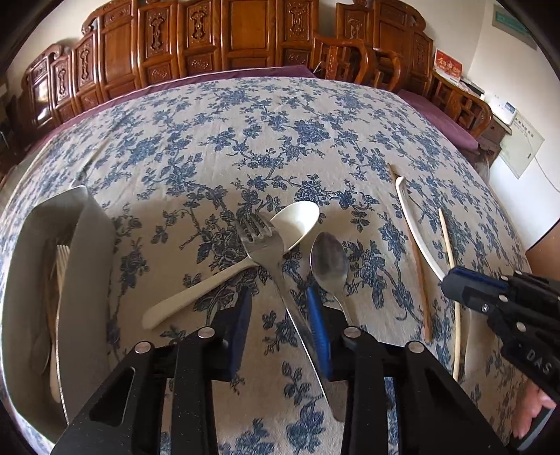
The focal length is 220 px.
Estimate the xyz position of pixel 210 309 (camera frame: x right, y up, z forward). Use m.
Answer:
(-0.047, -0.049, 0.136)

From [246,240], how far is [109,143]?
0.317m

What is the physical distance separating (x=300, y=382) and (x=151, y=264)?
0.457 feet

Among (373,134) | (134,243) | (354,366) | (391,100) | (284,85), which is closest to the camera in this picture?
(354,366)

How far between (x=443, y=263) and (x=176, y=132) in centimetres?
36.2

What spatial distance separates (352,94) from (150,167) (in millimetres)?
426

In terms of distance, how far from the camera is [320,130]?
266mm

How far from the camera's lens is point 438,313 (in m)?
0.139

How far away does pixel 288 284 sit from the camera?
15.0 centimetres

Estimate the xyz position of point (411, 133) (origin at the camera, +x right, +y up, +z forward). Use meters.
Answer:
(0.243, 0.194, 0.309)

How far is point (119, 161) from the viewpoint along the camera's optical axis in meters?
0.218

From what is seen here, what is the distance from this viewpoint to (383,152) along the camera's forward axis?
253 mm

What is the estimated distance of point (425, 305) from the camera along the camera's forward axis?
142 mm

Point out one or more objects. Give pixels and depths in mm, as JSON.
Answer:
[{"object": "grey utensil holder", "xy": [94, 245], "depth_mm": 120}, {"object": "steel spoon", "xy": [329, 262], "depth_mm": 155}, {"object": "worktop", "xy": [280, 139], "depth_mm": 246}]

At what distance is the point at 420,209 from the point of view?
7.93 inches

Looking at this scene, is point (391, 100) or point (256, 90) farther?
point (391, 100)

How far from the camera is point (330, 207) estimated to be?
0.191 metres

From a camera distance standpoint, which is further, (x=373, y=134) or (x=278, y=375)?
(x=373, y=134)
